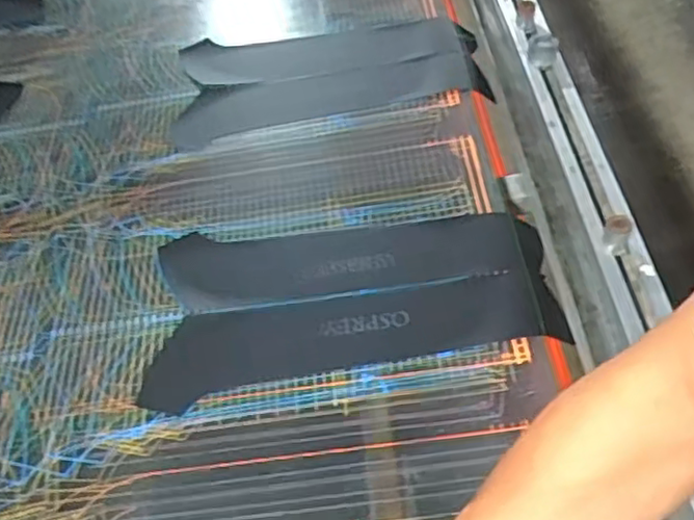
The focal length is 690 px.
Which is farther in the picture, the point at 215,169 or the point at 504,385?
the point at 215,169

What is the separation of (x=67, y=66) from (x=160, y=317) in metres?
0.615

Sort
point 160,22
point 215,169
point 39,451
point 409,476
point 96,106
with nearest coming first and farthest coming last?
point 409,476, point 39,451, point 215,169, point 96,106, point 160,22

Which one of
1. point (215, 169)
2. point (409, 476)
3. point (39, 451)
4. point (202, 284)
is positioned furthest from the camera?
point (215, 169)

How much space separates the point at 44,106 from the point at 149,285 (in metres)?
0.461

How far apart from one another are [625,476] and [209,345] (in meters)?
0.477

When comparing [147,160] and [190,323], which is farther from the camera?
[147,160]

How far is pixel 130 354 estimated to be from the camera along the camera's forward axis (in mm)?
770

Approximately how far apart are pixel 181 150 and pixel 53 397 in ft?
1.284

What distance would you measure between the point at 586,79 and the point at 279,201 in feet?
4.963

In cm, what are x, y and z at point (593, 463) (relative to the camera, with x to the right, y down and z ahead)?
(14.5, 11.9, 40.4)

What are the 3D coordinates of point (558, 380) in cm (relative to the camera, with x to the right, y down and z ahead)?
(20.7, 11.8, 67.3)

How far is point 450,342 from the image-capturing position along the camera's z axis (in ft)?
2.386

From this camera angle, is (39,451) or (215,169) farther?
(215,169)

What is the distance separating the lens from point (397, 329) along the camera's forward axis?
734mm

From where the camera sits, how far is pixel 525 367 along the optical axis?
685 mm

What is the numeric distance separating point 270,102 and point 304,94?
0.053 m

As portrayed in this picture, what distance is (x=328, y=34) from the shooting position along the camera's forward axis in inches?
43.58

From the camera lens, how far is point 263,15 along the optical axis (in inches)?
47.19

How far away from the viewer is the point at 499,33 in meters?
0.986

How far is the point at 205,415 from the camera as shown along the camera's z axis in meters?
0.707

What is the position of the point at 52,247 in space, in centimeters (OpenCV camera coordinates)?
(-38.4, -1.7, 89.6)

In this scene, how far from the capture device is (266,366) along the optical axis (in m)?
0.731
